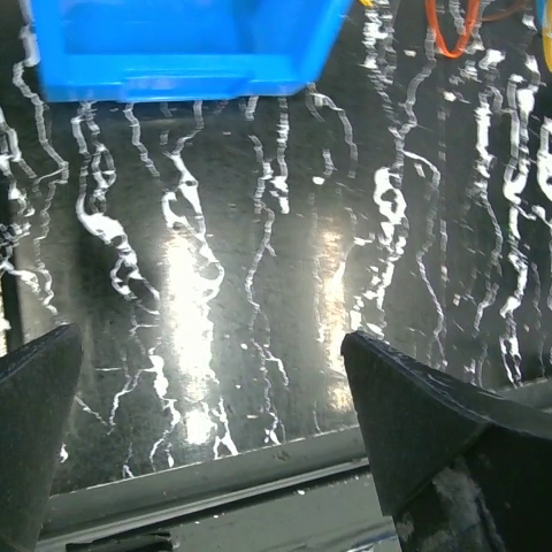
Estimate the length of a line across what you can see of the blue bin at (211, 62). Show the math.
Actual span ≈ 14.8 cm
Edge pixels: (40, 51), (329, 51)
Span in the image = 329 − 40 = 289 px
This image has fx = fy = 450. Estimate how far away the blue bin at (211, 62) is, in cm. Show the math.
Depth = focal length × actual span / span in the image = 450 × 14.8 / 289 = 23.0 cm
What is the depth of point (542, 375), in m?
0.416
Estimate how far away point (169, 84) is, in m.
0.247
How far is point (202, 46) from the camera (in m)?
0.292
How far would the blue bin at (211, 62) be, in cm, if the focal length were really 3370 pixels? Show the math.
Depth = focal length × actual span / span in the image = 3370 × 14.8 / 289 = 172.6 cm
